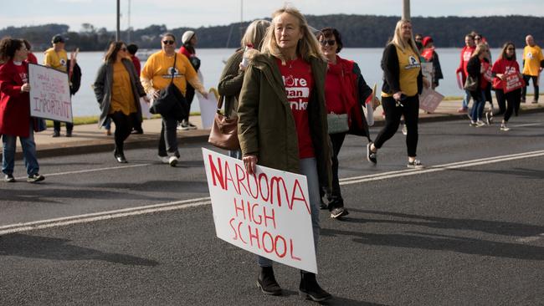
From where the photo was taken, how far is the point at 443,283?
237 inches

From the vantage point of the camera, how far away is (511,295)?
18.7 feet

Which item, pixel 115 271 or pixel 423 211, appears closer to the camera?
pixel 115 271

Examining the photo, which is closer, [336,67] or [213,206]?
[213,206]

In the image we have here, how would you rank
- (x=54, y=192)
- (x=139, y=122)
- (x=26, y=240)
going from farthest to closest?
(x=139, y=122) → (x=54, y=192) → (x=26, y=240)

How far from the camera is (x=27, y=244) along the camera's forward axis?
7246 mm

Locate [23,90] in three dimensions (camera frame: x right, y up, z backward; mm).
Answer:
(-2831, 709, -10172)

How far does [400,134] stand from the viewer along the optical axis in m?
15.7

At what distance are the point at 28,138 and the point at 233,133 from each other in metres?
5.18

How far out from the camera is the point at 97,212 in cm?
856

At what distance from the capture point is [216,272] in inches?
249

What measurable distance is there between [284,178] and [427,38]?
15.1m

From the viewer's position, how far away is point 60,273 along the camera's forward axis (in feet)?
20.8

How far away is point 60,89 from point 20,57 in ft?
5.76

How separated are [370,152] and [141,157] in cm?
352

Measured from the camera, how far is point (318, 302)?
5.63 meters

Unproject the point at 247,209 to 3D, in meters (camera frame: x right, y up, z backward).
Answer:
(-0.16, -0.36, -5.71)

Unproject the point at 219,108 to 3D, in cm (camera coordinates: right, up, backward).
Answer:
(-40, 34, -681)

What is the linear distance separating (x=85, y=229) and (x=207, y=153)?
2.35m

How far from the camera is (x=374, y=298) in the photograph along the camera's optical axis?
5684 mm

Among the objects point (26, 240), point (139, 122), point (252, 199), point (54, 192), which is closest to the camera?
point (252, 199)

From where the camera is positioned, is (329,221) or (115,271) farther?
(329,221)

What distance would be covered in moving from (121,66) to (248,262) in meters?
6.23
